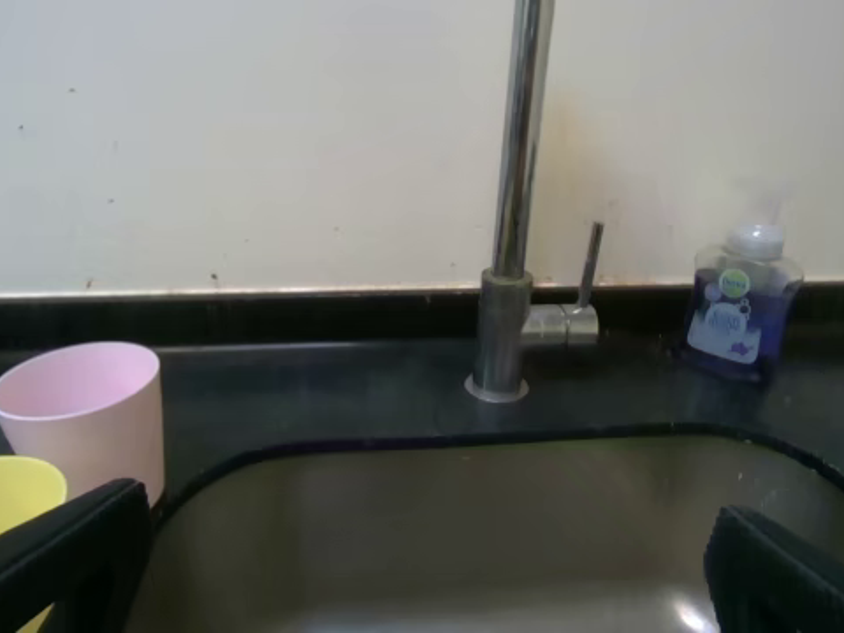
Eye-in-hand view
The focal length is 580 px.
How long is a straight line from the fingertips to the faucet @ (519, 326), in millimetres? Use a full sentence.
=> From the end effector fingertips to the faucet @ (519, 326) it is 318 millimetres.
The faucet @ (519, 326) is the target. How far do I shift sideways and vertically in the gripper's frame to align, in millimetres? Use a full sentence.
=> The in-plane displacement from the gripper axis to the faucet @ (519, 326) amounts to 59 millimetres right and 119 millimetres down.
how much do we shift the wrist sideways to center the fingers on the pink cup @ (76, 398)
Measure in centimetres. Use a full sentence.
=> Measured left/right from the fingertips, the pink cup @ (76, 398) sits 20.0 centimetres left.
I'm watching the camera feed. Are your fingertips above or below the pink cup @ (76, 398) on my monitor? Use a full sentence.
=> In the picture, the fingertips are below the pink cup @ (76, 398).
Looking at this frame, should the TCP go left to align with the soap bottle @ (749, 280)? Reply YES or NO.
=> NO
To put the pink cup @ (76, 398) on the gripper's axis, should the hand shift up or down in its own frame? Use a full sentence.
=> In gripper coordinates, the vertical direction toward the pink cup @ (76, 398) is down.
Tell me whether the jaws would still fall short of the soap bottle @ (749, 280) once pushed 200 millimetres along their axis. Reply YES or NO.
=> YES
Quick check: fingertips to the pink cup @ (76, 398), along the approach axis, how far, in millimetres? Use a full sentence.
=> In the gripper's forward direction, the gap from the tips to the pink cup @ (76, 398) measures 188 millimetres.
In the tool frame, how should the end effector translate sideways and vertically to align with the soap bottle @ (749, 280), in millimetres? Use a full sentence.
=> The alignment correction needed for the soap bottle @ (749, 280) in the end effector's frame is 247 millimetres right and 109 millimetres down.
